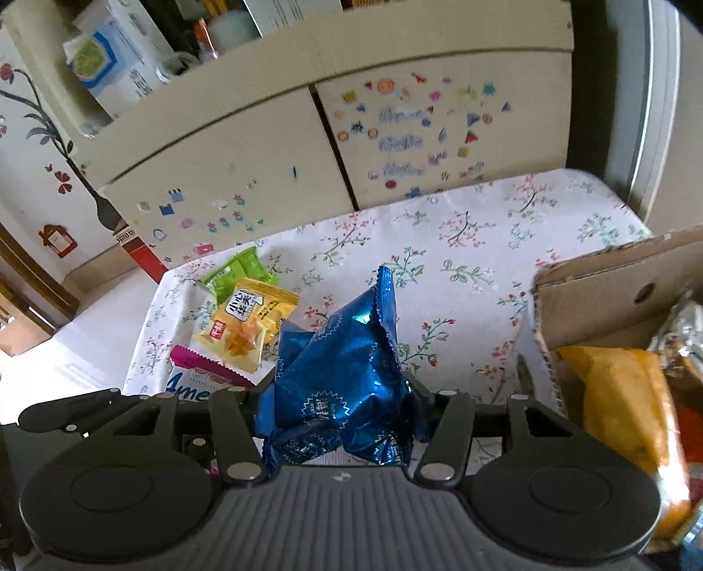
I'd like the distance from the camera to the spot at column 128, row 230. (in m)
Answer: 0.537 m
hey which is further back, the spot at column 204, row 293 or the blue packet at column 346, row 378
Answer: the spot at column 204, row 293
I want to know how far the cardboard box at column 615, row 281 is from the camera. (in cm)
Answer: 12.7 cm
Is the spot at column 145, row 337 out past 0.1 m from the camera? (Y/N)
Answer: Y
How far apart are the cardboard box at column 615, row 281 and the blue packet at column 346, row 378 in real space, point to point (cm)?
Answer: 14.7 cm
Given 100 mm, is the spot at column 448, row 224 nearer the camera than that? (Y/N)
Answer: N
